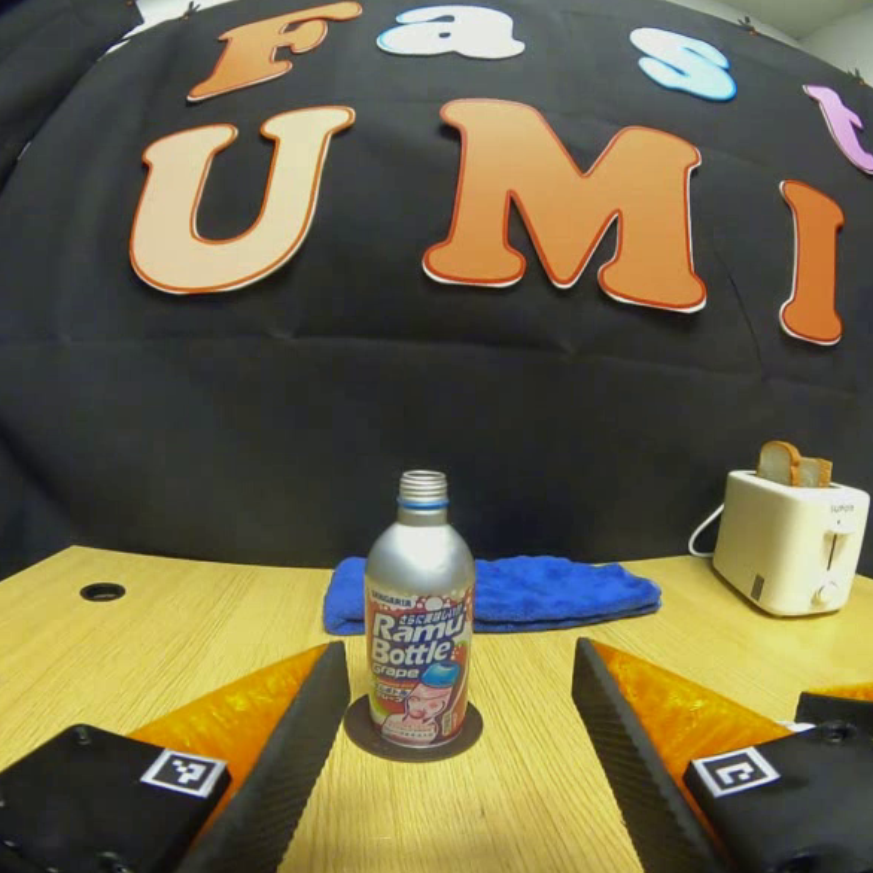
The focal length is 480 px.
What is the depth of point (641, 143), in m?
0.491
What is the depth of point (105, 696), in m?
0.227
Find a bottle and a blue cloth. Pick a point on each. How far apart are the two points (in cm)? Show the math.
Bottle: pixel (422, 572), depth ≈ 22.4 cm
Blue cloth: pixel (541, 592), depth ≈ 45.4 cm
Offset in the image plane ≈ 14.2 cm
Depth offset = 45.4 − 22.4 = 23.0 cm
Straight-line distance = √(offset in the image plane² + depth offset²) = √(14.2² + 23.0²) = 27.0 cm
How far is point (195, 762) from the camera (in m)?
0.068
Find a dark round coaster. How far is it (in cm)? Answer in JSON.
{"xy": [374, 744], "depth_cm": 23.7}
